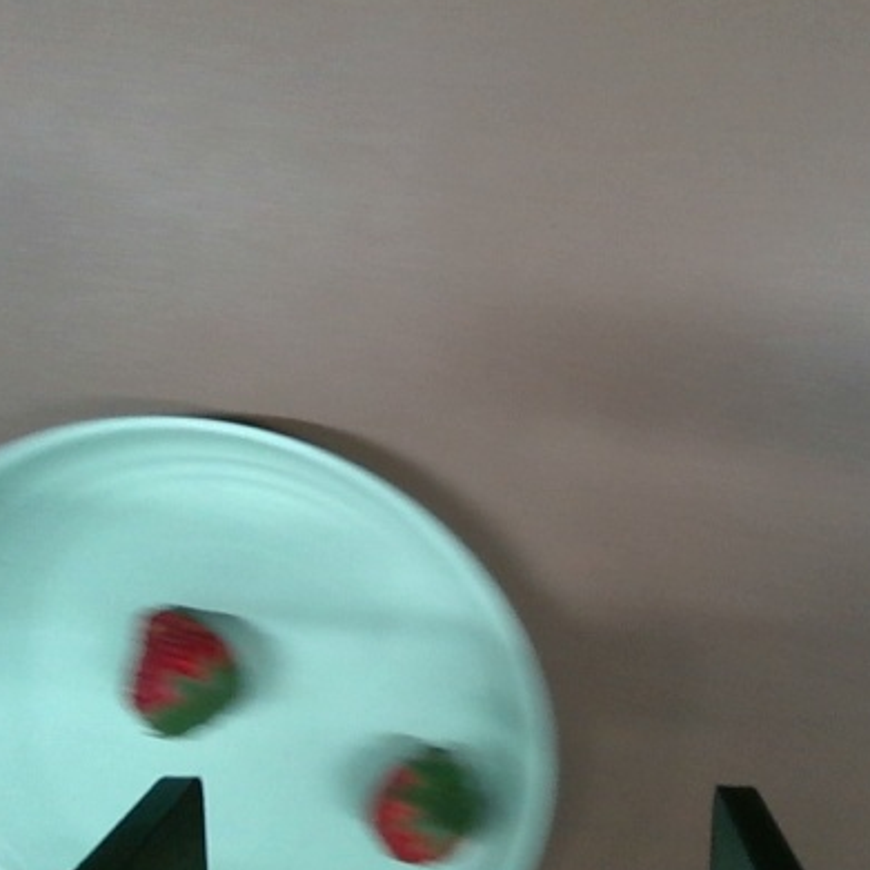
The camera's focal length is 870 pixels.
Determine whether the green-topped strawberry at (430, 797) is wider than 20 mm. True or false? -> True
What's the camera's distance to the green-topped strawberry at (430, 797), in millimeters? -> 245
